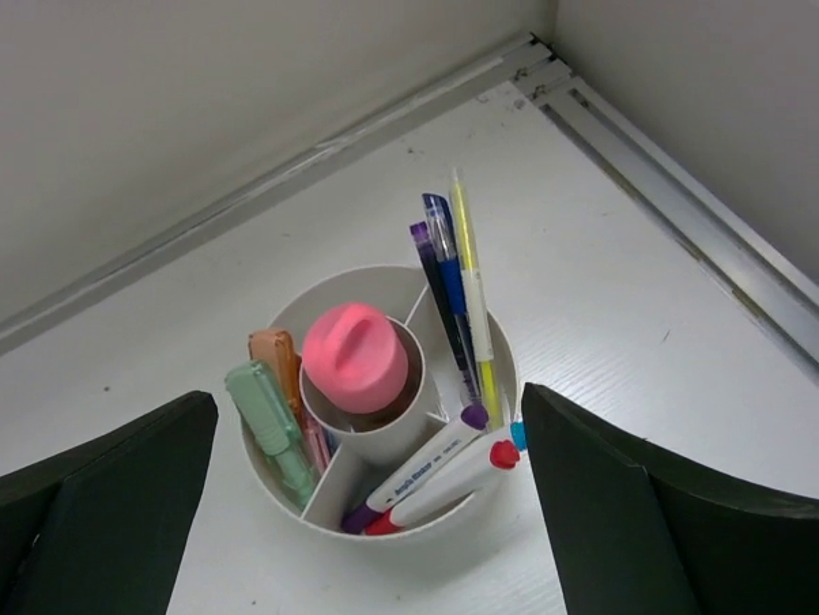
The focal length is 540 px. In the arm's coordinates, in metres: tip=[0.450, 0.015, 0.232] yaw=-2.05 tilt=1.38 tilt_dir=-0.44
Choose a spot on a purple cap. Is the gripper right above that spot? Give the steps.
Purple cap: pixel (475, 415)
Where the gripper would land: (432, 493)
Offset right in the image ≈ 0.025 m
Offset up in the image ≈ 0.029 m
Image right, in the arm's axes = (cos(yaw), sin(yaw)) = (cos(-2.05), sin(-2.05)) = (-0.461, -0.887)
Image up, in the arm's axes = (-sin(yaw), cos(yaw)) = (0.887, -0.461)
Move = offset right · image right + offset up · image up = 0.025 · (-0.461, -0.887) + 0.029 · (0.887, -0.461) = (0.014, -0.036) m
Target = tip + move = (0.450, 0.015) + (0.014, -0.036) = (0.464, -0.021) m
Length of the move = √(0.014² + (-0.036)²) = 0.039 m
Lined up (within 0.02 m)? 0.039 ≥ 0.02, so no
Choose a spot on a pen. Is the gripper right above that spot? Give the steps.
Pen: pixel (472, 285)
Where the gripper would land: (432, 493)
Offset right in the image ≈ 0.029 m
Offset up in the image ≈ 0.098 m
Image right, in the arm's axes = (cos(yaw), sin(yaw)) = (cos(-2.05), sin(-2.05)) = (-0.461, -0.887)
Image up, in the arm's axes = (-sin(yaw), cos(yaw)) = (0.887, -0.461)
Move = offset right · image right + offset up · image up = 0.029 · (-0.461, -0.887) + 0.098 · (0.887, -0.461) = (0.074, -0.071) m
Target = tip + move = (0.450, 0.015) + (0.074, -0.071) = (0.524, -0.056) m
Length of the move = √(0.074² + (-0.071)²) = 0.103 m
Lined up (within 0.02 m)? 0.103 ≥ 0.02, so no
